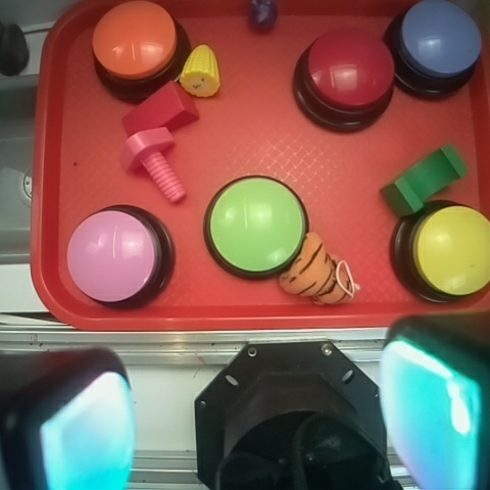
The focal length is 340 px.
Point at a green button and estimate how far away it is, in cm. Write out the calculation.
Location: (256, 224)
Edges: (226, 270), (284, 184)
Size in the image = √((284 - 226)² + (270 - 184)²) = 104 px
Physical size ≈ 8.2 cm
Depth = focal length · physical size / size in the image = 340 · 8.2 / 104 = 26.8 cm
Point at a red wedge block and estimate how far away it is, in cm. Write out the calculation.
Location: (160, 108)
Edges: (124, 126), (190, 98)
Size in the image = √((190 - 124)² + (126 - 98)²) = 72 px
Physical size ≈ 6.4 cm
Depth = focal length · physical size / size in the image = 340 · 6.4 / 72 = 30.2 cm
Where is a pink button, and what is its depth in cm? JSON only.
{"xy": [112, 256], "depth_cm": 25.7}
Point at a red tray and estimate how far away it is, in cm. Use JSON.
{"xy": [277, 154], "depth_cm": 29.6}
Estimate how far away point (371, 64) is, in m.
0.265
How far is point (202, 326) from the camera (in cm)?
28.1
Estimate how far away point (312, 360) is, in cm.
26.4
